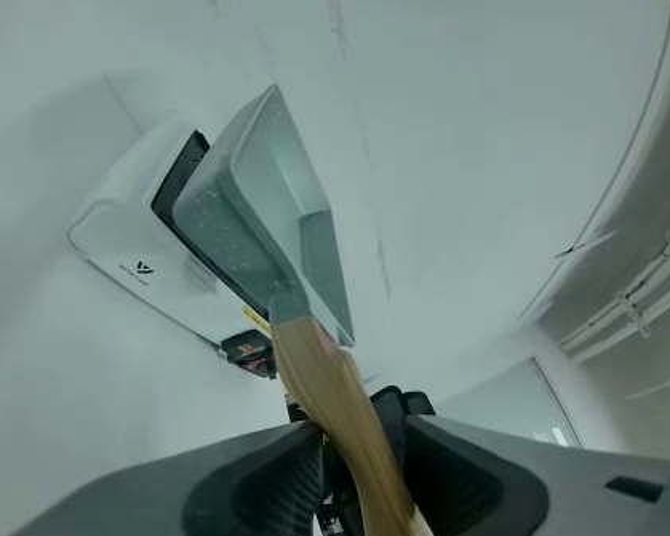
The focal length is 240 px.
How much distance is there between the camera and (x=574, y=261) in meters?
1.153

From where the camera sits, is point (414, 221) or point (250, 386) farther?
point (414, 221)

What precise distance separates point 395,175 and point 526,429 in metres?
2.530

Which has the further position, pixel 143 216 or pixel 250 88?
pixel 250 88

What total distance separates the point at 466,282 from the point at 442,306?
0.160 meters

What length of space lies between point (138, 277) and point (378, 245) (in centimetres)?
51.9

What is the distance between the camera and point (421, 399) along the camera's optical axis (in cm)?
131.8

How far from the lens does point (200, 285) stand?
212mm

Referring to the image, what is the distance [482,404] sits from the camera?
176.9 cm

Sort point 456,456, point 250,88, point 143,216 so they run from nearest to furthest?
point 456,456 < point 143,216 < point 250,88

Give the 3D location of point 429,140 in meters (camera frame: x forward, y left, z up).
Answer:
(0.434, -0.178, 0.256)

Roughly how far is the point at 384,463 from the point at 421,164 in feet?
1.703

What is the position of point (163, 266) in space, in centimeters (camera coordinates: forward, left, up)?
(18.5, 14.4, 0.5)

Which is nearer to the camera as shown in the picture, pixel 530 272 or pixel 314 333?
pixel 314 333

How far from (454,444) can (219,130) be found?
0.440 metres

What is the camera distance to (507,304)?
1.288 m

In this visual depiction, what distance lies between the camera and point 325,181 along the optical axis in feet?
1.483

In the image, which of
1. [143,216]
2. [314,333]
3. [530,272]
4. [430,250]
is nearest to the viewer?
[314,333]

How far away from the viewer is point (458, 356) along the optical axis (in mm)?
1830

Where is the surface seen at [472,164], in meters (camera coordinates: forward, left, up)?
(0.493, -0.308, 0.249)

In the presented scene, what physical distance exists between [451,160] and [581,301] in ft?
9.552

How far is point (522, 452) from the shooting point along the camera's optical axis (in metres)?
0.042

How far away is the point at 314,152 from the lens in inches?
16.10
